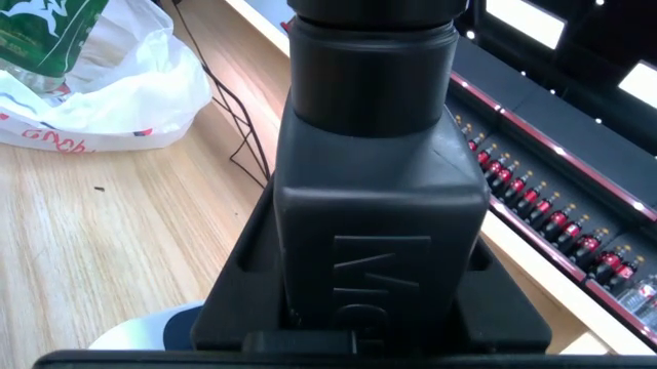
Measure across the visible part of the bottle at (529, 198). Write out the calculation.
Real size ≈ 23.4 cm
Endpoints: (517, 214), (544, 181)
Apparent size = √((544 − 517)² + (214 − 181)²) = 43 px
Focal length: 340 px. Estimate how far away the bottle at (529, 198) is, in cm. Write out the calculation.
Distance = focal length × real size ÷ apparent size = 340 × 23.4 ÷ 43 = 185.0 cm
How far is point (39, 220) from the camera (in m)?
0.182
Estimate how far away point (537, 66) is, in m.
2.183
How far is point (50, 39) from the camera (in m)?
0.248
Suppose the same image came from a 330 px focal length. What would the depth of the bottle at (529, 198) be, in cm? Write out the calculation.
Distance = focal length × real size ÷ apparent size = 330 × 23.4 ÷ 43 = 179.6 cm
